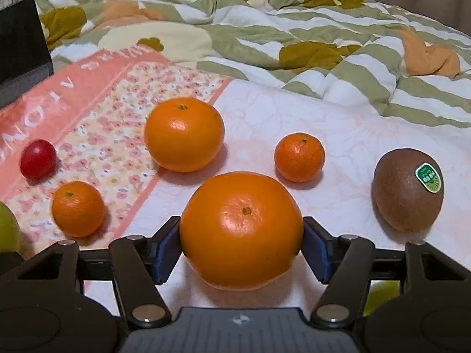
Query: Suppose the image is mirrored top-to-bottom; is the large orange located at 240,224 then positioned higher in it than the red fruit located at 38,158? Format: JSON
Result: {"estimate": "yes"}
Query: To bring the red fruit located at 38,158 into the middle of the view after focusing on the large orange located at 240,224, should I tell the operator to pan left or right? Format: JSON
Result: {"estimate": "left"}
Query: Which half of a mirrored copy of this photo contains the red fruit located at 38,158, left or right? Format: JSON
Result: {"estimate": "right"}
